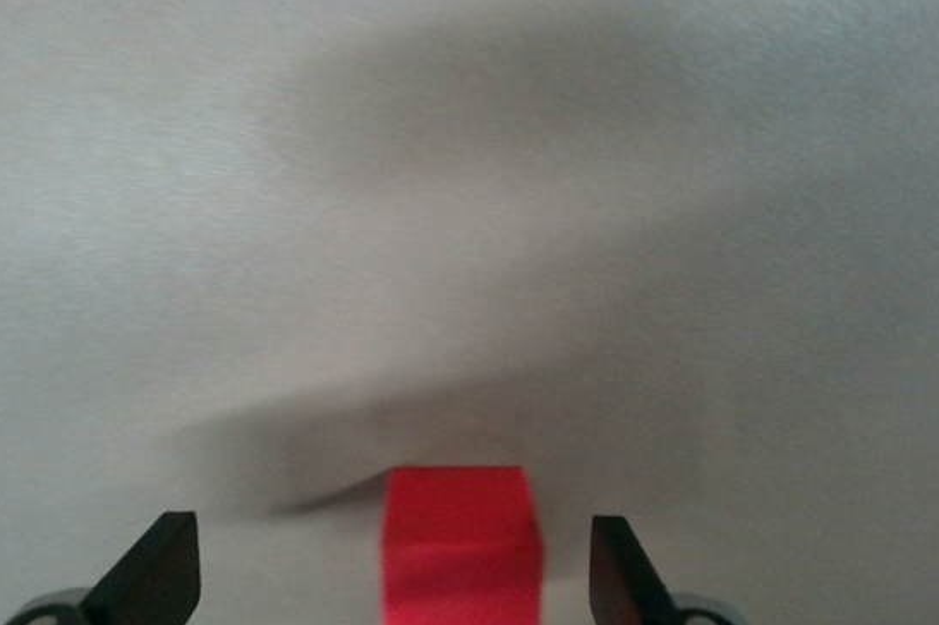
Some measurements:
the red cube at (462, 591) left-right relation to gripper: Right.
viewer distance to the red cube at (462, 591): 14.0 centimetres.
